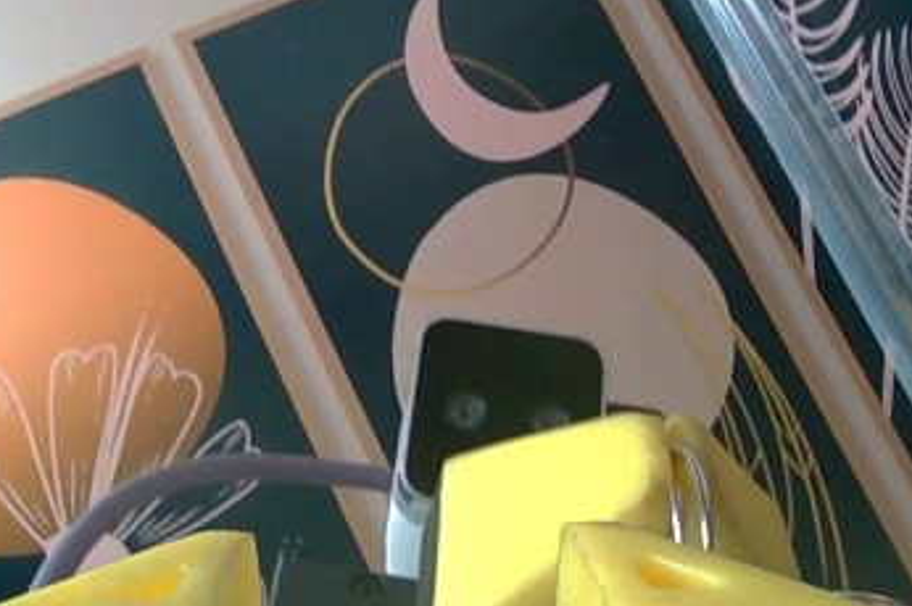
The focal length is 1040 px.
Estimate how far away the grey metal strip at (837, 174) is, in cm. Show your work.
Physical span ≈ 4.8 cm
Endpoints: (802, 194), (859, 162)
Span in pixels = sqrt((859 - 802)^2 + (194 - 162)^2) = 65 px
Depth = focal length * physical span / span in pixels = 1040 * 4.8 / 65 = 76.8 cm
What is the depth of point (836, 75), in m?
0.77
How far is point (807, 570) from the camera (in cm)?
74.8
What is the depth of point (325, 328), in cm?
75.6
